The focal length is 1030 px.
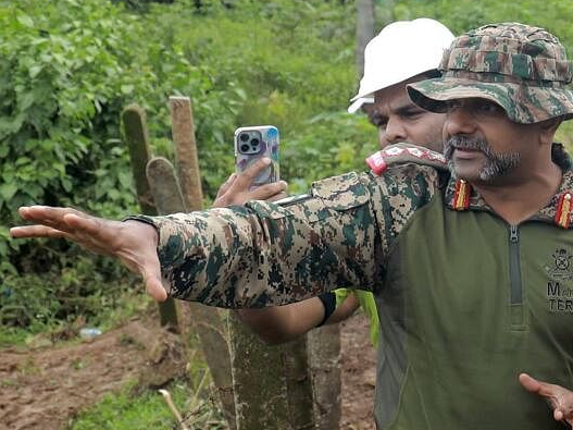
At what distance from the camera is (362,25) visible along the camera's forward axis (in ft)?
35.7

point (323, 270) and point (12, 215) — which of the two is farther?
point (12, 215)

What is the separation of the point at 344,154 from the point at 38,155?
2392 mm

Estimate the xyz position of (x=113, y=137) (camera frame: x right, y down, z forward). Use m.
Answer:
(-1.42, -0.64, 8.61)

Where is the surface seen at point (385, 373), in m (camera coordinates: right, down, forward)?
(0.23, 0.36, 2.36)

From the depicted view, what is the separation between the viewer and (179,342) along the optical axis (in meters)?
6.10

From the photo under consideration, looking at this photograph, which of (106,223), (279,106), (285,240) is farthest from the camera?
(279,106)

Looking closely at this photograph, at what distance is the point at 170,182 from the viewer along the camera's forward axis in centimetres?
364

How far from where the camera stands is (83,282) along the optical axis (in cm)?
792

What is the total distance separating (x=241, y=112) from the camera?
1140cm

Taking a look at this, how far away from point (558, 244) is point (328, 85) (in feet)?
36.5

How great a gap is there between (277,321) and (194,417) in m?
2.71

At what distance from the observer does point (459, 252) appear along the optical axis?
2232 millimetres

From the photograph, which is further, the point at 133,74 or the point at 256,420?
the point at 133,74

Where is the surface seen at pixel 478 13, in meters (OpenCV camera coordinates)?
(3.05, -3.19, 16.18)

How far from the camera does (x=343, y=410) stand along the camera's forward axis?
17.2ft

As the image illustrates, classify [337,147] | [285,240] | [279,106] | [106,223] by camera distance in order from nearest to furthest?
1. [106,223]
2. [285,240]
3. [337,147]
4. [279,106]

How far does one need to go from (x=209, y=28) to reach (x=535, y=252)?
43.6ft

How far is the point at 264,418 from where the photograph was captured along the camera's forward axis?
2.31 meters

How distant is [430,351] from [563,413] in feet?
1.02

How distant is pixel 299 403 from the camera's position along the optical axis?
243 cm

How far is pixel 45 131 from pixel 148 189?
3366 mm

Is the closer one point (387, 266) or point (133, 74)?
point (387, 266)
